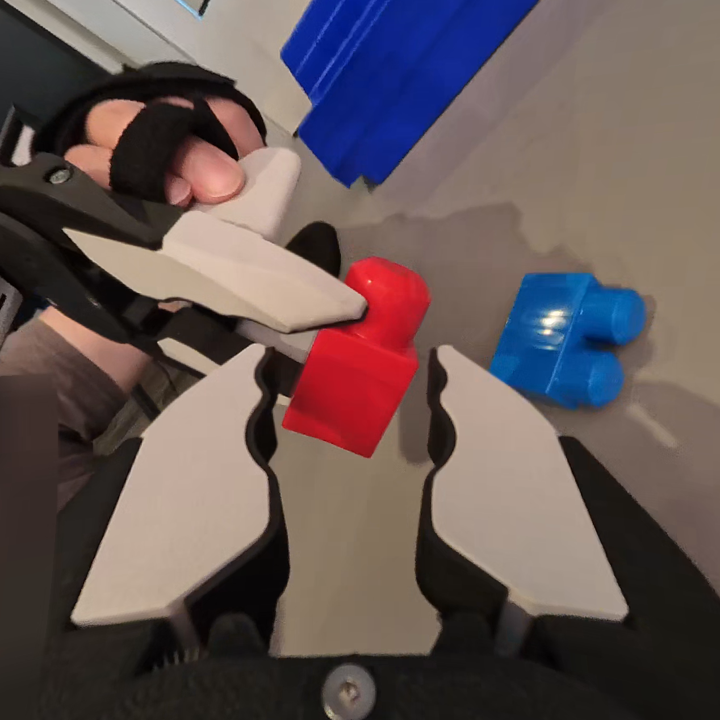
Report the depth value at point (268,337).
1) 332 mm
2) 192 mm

2) 192 mm

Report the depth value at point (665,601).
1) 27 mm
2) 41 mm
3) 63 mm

3) 63 mm

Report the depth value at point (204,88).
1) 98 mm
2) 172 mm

2) 172 mm

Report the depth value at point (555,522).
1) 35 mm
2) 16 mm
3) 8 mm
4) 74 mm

4) 74 mm

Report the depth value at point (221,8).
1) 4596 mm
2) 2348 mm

2) 2348 mm

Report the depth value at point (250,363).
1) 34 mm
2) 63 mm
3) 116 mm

3) 116 mm

